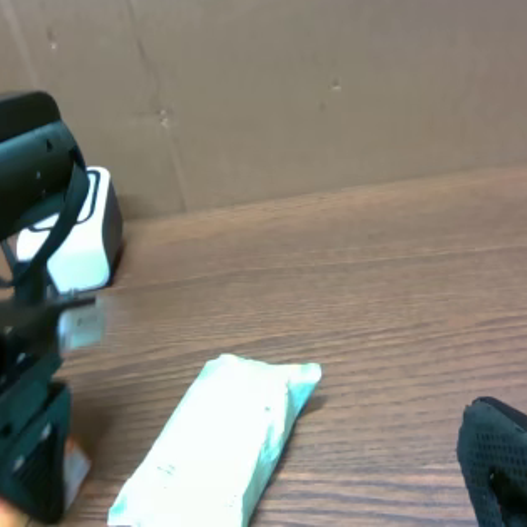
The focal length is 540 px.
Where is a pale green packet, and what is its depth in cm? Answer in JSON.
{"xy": [198, 482], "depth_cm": 28.3}
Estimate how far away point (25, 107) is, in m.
0.264
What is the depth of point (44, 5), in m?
0.585
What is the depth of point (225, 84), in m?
0.588
